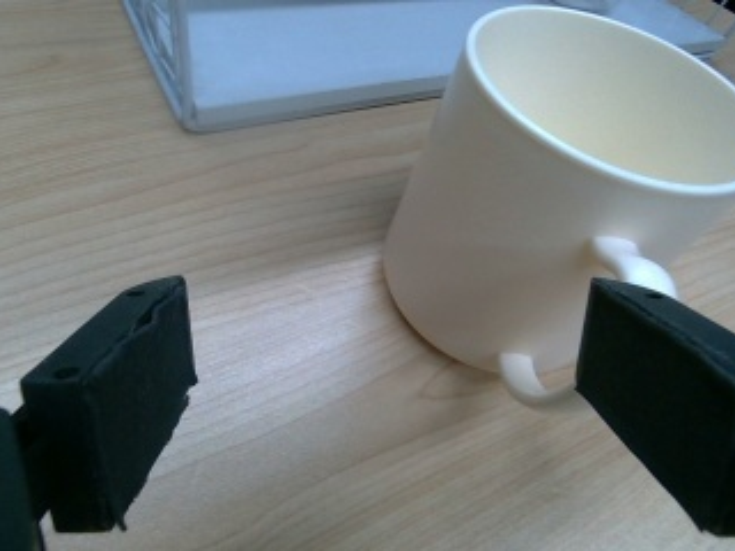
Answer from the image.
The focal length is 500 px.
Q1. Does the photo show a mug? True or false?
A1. true

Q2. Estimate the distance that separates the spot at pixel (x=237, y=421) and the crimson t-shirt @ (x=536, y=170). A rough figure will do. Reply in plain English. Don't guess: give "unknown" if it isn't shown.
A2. unknown

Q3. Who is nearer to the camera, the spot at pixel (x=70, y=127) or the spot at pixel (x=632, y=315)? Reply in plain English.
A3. The spot at pixel (x=632, y=315) is in front.

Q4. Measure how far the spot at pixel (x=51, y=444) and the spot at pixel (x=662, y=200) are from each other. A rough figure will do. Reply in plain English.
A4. Around 12 centimetres, point to point.

